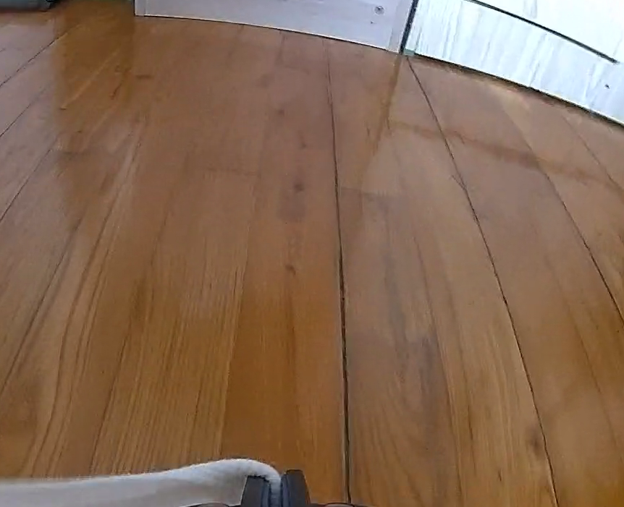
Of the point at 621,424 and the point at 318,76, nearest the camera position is the point at 621,424.
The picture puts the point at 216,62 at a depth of 25.8in.
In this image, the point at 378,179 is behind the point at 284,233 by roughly 3.5in.
